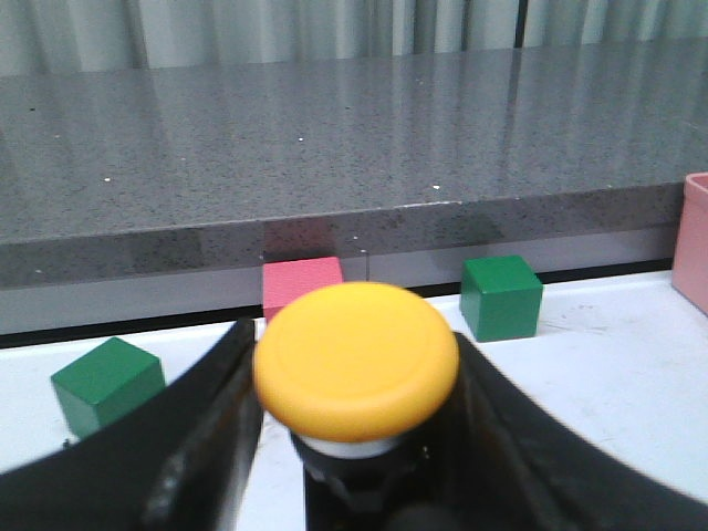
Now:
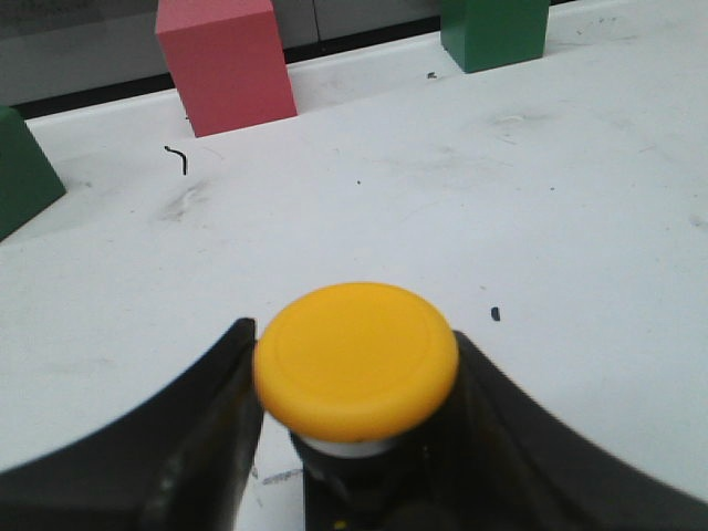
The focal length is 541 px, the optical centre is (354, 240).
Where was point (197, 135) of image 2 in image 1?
hidden
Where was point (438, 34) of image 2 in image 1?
[457, 299]
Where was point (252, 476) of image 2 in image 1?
out of view
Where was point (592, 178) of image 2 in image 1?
hidden
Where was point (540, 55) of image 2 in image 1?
[533, 335]
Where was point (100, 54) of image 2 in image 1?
[206, 292]
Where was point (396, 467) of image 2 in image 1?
on the gripper
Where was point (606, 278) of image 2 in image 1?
out of view
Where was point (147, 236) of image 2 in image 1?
hidden
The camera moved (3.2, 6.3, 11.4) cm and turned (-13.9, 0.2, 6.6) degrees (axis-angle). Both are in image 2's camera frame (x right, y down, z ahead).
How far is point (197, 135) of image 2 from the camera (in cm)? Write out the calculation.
In image 1: hidden, so can't triangulate
Estimated depth: about 30.6 cm
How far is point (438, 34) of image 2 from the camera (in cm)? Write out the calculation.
In image 1: (457, 299)
Lens distortion: small
Corrected for the turn = (457, 299) rotated by (13.9, -0.2, -6.6) degrees = (454, 155)
Shift in y = 155 - 34 = 121 px
Pixels from centre = 155 - 240 = -85 px
Depth = (focal length * move down - pixels from centre * move ahead) / shift = (541 * 6.3 - (-85) * 11.4) / 121 = (3408.3 - (-969)) / 121 = 4377.3 / 121 = 36.2 cm
